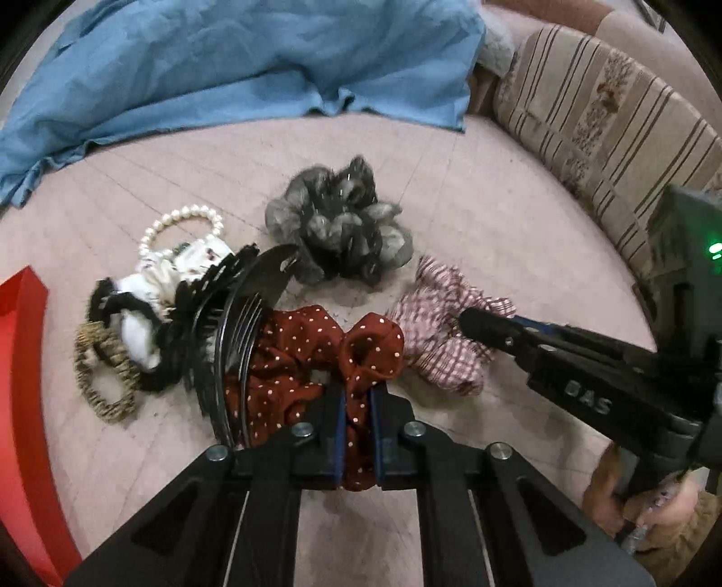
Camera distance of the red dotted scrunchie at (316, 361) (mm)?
123 mm.
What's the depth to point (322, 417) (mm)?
86 mm.
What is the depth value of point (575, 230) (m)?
0.312 m.
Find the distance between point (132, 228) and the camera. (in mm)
174 mm.
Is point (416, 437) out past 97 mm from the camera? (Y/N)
N.
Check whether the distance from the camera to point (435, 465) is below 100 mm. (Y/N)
Y.
